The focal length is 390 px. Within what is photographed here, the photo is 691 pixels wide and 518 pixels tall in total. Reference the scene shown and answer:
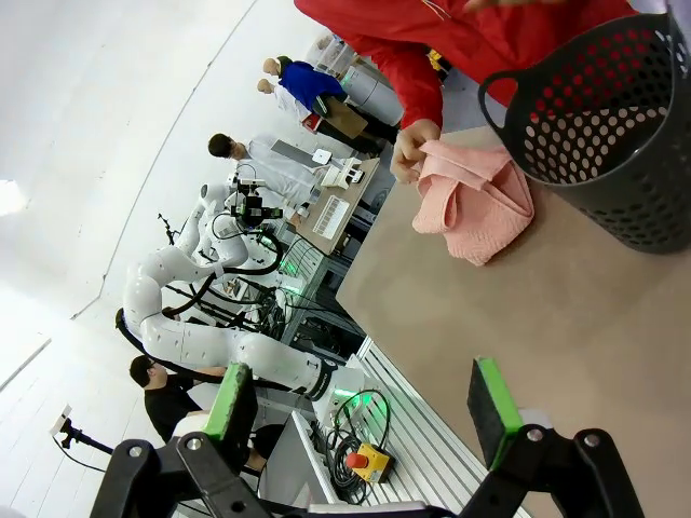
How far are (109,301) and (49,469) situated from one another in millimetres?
2669

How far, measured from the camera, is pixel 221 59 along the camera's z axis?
11.529 ft

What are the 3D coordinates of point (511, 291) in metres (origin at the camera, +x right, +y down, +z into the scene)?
(0.265, 0.040, 0.595)

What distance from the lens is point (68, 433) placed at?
0.499 metres

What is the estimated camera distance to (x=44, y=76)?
9.402 ft

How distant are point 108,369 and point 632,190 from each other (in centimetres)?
369.5

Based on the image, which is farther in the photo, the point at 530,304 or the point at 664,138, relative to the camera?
the point at 530,304

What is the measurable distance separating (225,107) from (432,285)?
3653 millimetres

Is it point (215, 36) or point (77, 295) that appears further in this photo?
point (77, 295)

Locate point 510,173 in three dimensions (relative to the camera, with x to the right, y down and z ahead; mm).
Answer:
(287, -165, 638)

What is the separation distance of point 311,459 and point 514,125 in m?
1.046

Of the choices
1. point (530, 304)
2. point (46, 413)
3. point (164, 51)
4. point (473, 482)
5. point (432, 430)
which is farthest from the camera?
point (164, 51)

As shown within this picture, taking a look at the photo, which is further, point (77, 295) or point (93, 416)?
point (77, 295)

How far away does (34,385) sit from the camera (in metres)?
2.143

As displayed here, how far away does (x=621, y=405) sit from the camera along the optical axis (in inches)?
13.56

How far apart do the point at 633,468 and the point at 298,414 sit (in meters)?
1.179

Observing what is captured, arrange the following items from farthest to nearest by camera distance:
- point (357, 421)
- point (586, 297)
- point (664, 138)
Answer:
1. point (357, 421)
2. point (586, 297)
3. point (664, 138)

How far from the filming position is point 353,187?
87.17 inches

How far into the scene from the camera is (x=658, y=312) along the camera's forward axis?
35.0 centimetres

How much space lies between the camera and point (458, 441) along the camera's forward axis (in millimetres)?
720

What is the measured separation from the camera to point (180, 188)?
3.837 m

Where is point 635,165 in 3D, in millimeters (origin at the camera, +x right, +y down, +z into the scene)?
(233, -82, 248)

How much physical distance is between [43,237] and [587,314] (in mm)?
4769
